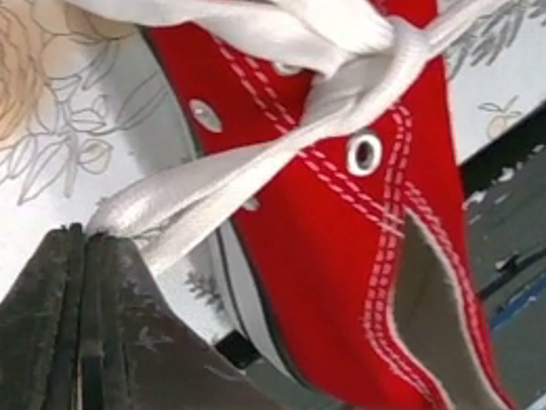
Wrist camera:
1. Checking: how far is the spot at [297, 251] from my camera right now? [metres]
0.204 m
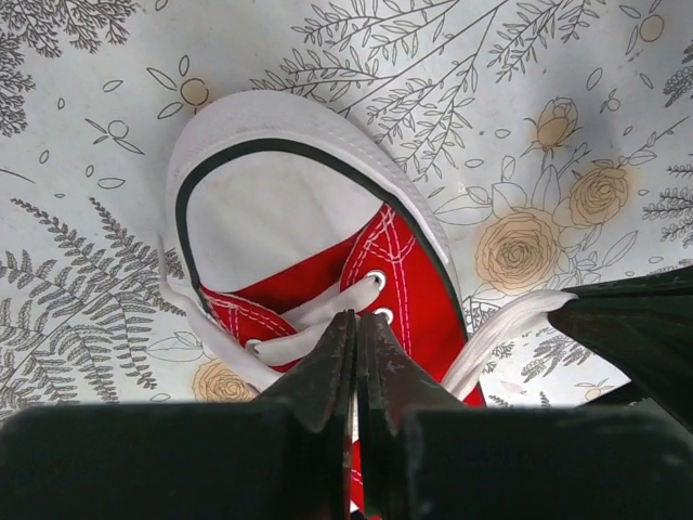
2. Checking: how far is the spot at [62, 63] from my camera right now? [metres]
0.162 m
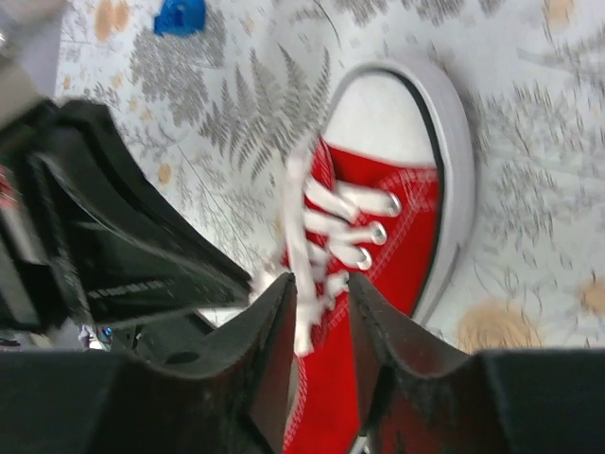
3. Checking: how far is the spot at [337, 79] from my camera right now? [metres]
0.262 m
